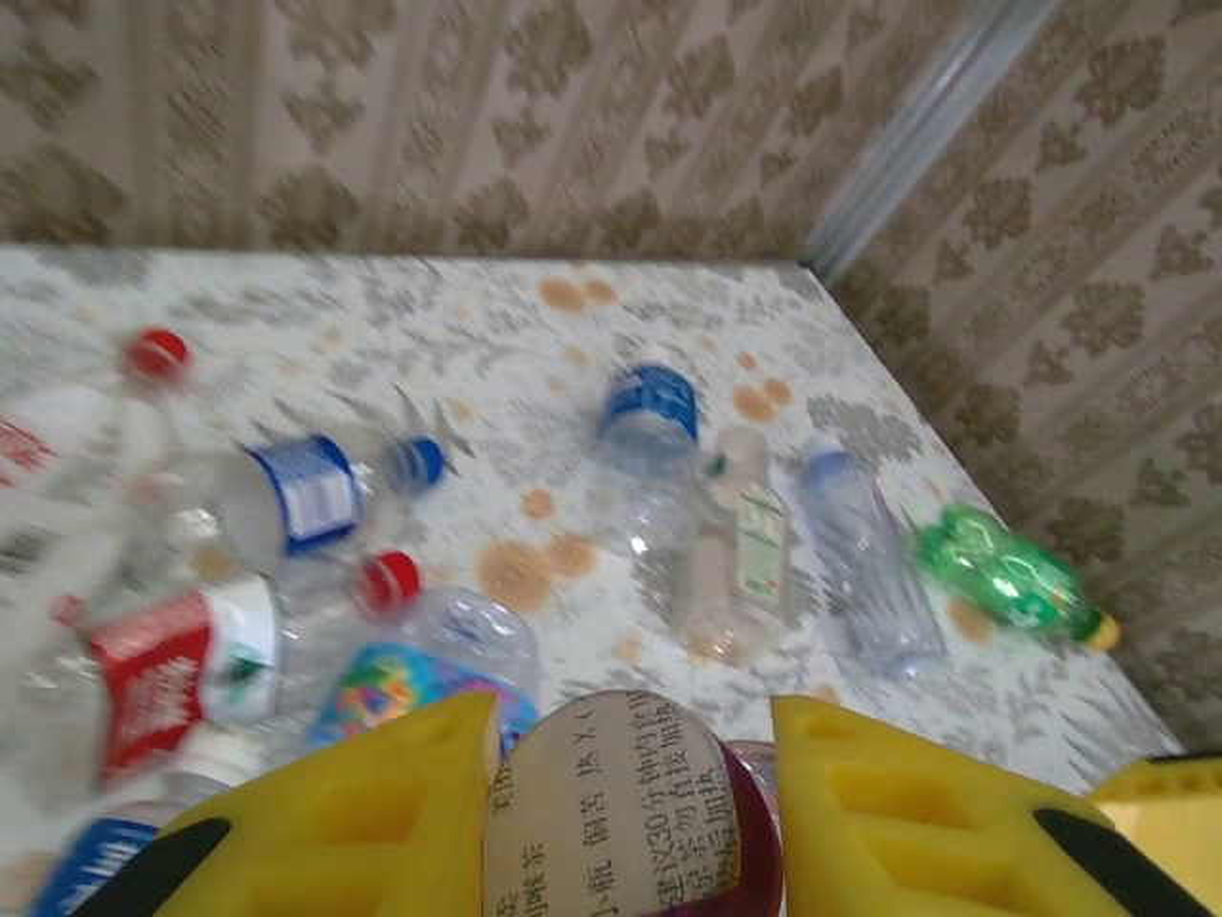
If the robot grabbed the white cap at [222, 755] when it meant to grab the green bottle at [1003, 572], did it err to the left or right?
left
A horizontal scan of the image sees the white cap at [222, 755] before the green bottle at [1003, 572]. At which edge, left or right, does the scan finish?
right
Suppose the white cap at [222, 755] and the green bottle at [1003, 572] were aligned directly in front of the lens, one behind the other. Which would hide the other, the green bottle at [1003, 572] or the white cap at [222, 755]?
the white cap
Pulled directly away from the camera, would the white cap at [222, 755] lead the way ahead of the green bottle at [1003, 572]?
no
